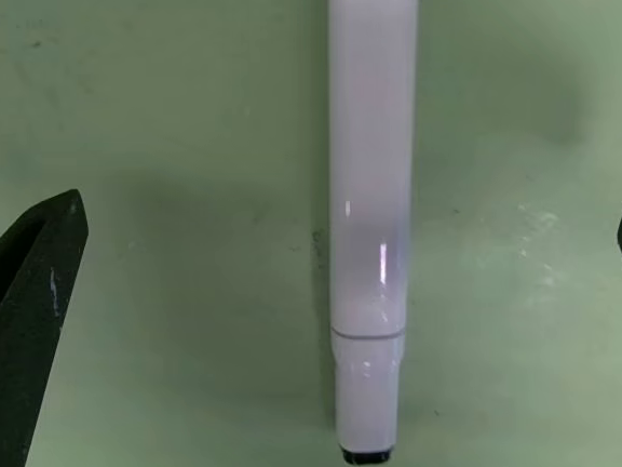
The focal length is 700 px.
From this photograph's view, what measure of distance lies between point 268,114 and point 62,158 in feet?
0.148

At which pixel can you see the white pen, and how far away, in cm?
(374,127), 12.8 cm

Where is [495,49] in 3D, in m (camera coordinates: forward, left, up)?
(0.137, -0.035, 0.035)

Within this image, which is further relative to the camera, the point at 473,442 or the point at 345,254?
the point at 473,442

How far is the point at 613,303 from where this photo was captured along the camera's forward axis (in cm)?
15.8

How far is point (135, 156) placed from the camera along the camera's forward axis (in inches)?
5.78

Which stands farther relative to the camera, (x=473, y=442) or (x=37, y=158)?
(x=473, y=442)

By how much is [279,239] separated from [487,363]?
0.058 meters

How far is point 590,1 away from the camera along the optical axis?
5.24 inches

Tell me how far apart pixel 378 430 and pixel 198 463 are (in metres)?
0.052

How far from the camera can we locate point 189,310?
0.530ft

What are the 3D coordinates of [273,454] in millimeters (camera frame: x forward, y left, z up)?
(178, 10, -57)

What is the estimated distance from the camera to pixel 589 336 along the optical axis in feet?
0.532

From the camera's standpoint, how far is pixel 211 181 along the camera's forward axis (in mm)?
149

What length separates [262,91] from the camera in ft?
0.462

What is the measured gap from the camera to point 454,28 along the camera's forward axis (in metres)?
0.135

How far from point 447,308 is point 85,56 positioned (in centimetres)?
9.4

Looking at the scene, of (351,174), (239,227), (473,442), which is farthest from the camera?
(473,442)
